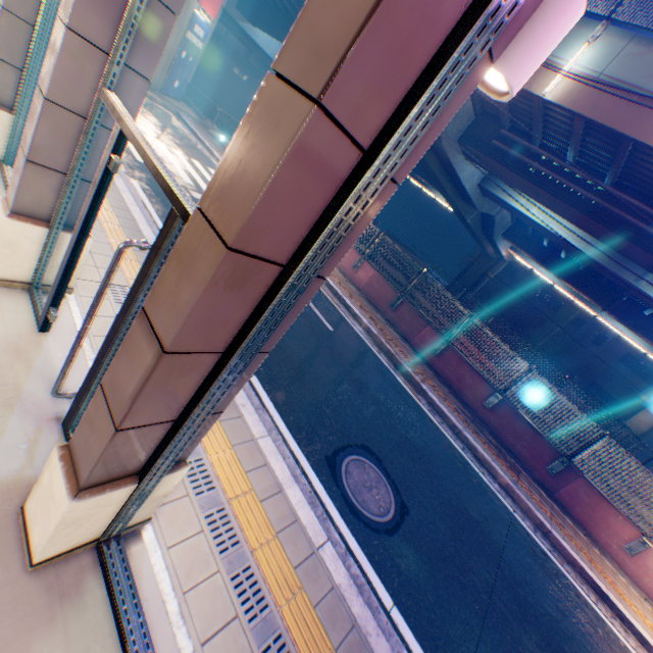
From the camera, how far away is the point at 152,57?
2.90 metres

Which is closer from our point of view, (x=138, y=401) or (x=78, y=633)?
(x=138, y=401)

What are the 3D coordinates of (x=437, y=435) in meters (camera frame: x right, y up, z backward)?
(2.75, -2.70, -8.12)

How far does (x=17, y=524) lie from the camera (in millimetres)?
2209

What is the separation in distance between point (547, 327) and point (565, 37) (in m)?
41.9

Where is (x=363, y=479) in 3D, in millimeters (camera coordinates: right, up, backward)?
(585, -2398, -5133)

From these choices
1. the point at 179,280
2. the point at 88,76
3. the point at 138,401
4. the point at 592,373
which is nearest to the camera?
the point at 179,280

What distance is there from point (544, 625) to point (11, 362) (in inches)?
317

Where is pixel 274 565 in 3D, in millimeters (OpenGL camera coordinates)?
(-483, -2244, -3062)

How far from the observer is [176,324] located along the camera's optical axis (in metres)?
1.39

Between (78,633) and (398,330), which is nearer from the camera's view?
(78,633)

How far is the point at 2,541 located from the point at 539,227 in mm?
23963

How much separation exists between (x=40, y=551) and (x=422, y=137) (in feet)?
10.3

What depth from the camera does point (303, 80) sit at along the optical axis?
106 centimetres

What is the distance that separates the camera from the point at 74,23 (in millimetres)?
2510

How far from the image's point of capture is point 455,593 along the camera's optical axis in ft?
14.9

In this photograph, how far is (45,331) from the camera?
3.36 metres

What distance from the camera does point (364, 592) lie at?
367 cm

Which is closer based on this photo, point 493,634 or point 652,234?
point 493,634

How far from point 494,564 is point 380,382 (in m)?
4.12

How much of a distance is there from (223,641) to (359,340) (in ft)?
25.5

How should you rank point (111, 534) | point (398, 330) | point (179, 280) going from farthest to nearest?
point (398, 330) → point (111, 534) → point (179, 280)

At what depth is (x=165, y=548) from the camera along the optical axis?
8.63 ft
